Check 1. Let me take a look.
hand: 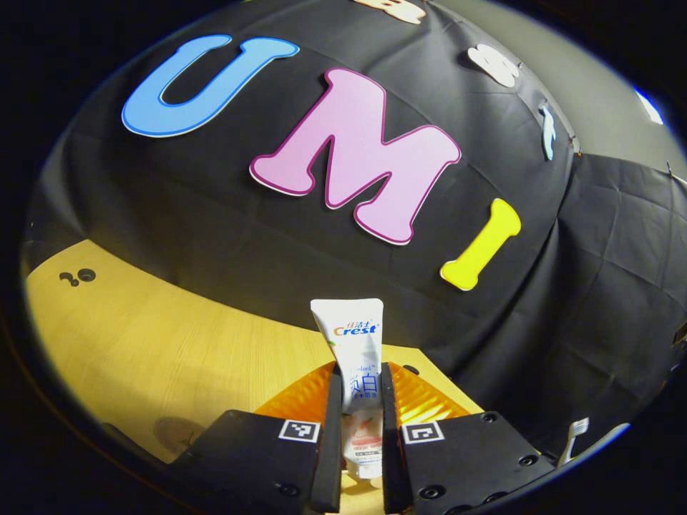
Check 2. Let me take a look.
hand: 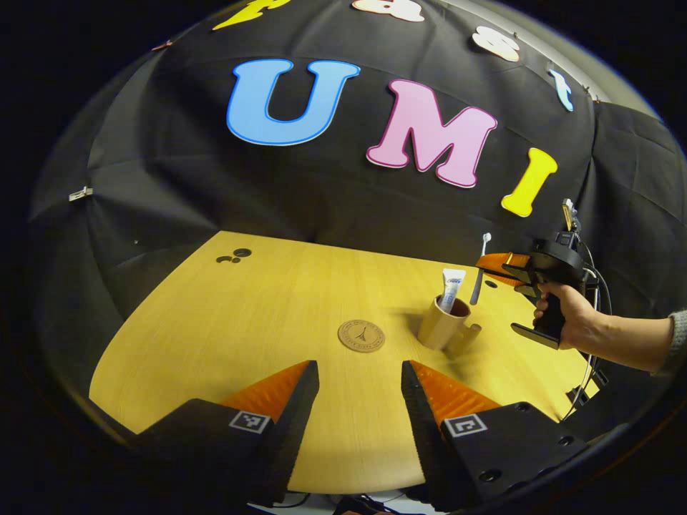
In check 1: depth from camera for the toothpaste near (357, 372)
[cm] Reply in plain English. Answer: Maybe 11.6 cm.
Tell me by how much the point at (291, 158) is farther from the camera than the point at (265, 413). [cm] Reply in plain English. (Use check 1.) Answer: Just about 29.6 cm.
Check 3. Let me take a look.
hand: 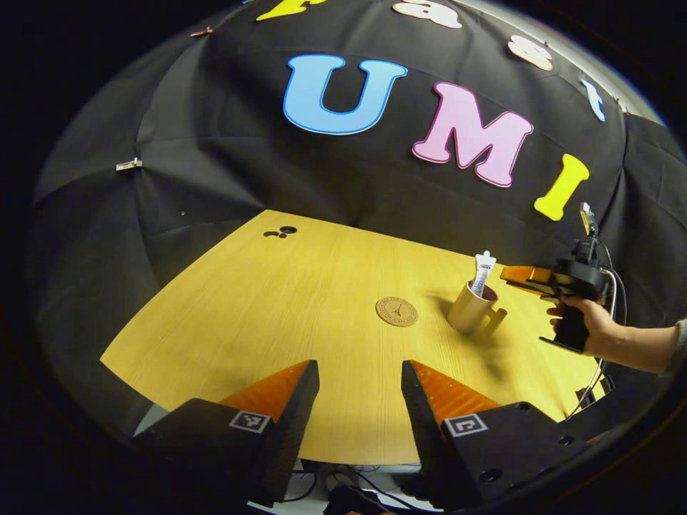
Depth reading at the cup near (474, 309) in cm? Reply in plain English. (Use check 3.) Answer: The cup near (474, 309) sits about 39.2 cm away.
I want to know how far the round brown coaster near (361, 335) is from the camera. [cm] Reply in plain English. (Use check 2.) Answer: The round brown coaster near (361, 335) sits about 41.1 cm away.
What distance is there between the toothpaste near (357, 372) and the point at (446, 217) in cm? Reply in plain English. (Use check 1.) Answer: approx 46.6 cm
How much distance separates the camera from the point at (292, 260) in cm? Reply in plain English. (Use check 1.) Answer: Maybe 45.8 cm.
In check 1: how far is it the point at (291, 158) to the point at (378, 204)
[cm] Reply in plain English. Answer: I'd say 19.9 cm.
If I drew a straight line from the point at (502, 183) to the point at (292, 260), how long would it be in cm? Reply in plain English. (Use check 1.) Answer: About 57.1 cm, straight-line.
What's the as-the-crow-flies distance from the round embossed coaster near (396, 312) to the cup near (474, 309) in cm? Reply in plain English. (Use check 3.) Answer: approx 16.1 cm
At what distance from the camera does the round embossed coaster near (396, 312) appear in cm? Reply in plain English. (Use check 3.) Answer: Roughly 44.6 cm from the viewpoint.
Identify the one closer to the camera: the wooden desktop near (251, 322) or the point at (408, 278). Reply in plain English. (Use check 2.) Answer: It's the wooden desktop near (251, 322).
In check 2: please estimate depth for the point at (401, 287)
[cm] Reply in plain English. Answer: About 59.9 cm from the camera.
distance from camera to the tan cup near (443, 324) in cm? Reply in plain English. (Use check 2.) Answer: Roughly 37.5 cm from the viewpoint.
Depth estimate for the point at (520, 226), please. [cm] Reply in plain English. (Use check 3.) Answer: Roughly 64.0 cm from the viewpoint.
